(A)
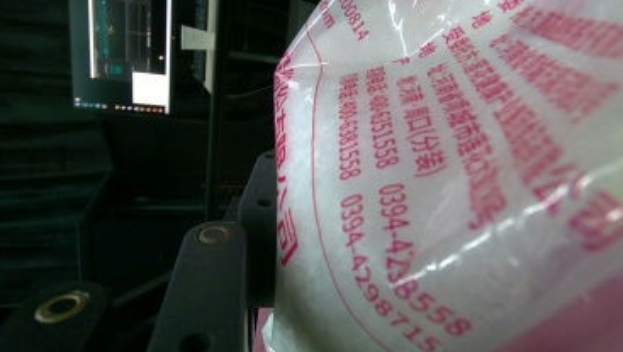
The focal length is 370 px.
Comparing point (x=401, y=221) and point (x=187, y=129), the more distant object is point (x=187, y=129).
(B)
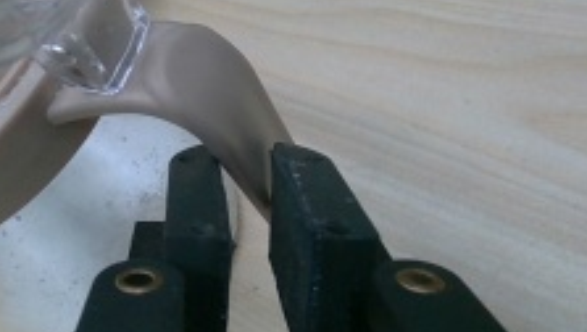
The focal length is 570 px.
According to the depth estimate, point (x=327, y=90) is 0.2 m from the camera.
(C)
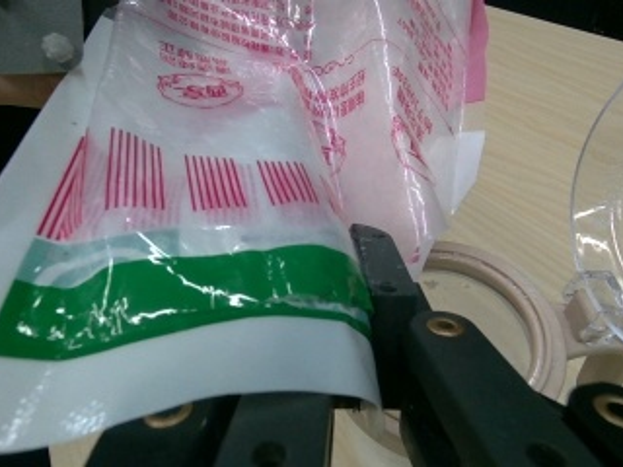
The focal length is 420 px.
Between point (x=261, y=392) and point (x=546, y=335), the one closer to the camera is point (x=261, y=392).
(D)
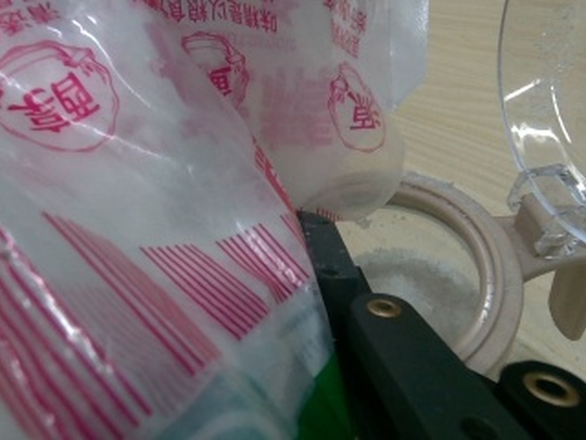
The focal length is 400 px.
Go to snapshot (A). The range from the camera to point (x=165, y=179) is 2.0 m.
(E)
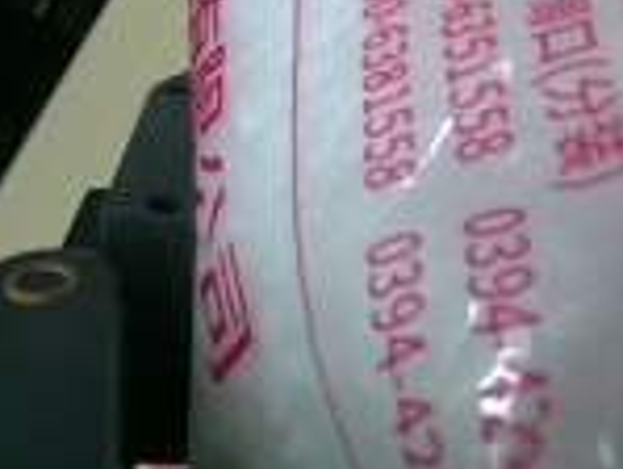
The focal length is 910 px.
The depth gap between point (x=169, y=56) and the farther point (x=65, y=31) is 1.1 m.
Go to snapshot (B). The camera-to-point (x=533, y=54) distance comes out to 0.2 m.
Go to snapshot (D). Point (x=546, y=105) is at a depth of 0.1 m.
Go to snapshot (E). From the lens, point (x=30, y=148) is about 0.5 m away.
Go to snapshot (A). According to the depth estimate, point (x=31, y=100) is 2.0 m from the camera.
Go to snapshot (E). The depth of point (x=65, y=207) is 0.4 m.
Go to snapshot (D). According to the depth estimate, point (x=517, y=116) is 0.1 m from the camera.
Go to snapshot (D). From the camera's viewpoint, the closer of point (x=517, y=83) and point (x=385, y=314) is point (x=385, y=314).
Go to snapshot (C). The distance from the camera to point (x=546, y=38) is 0.5 m.
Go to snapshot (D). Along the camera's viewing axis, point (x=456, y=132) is 0.3 m out.
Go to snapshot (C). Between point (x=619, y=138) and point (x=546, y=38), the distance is 0.4 m.
